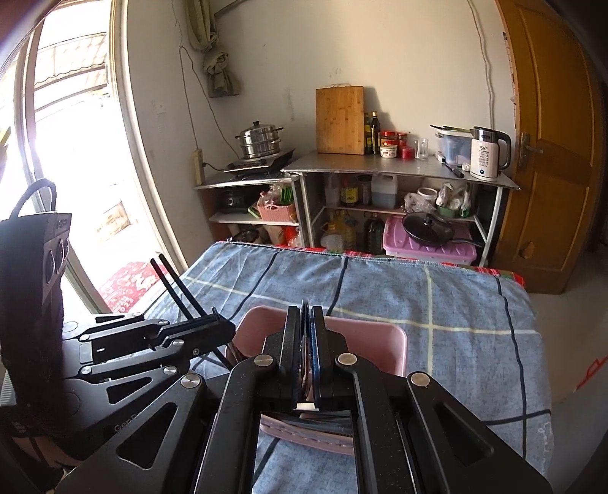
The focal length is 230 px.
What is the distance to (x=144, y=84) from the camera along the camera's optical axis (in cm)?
82.0

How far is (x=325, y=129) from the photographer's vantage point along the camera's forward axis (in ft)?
4.244

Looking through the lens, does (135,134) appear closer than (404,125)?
Yes

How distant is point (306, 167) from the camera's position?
3.670 ft

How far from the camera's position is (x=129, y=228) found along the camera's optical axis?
3.055 m

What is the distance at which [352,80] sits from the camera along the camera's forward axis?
109.8cm

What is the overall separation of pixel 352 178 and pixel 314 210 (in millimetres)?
321

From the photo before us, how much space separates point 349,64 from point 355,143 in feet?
1.733

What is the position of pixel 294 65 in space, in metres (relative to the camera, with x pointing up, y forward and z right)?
(1.224, 1.147, -0.050)

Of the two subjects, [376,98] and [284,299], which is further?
[376,98]

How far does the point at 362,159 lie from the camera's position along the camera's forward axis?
3.843 ft

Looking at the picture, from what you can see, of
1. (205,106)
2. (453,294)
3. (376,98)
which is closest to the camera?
(453,294)

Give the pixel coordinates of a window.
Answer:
[64, 151]

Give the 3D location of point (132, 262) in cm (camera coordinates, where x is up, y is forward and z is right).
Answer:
(-7.8, 208.1, -187.5)

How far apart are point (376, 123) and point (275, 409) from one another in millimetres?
1441

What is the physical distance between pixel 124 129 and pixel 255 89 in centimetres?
91.9

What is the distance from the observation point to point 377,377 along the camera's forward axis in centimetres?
6.5

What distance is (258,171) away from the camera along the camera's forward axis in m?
1.234
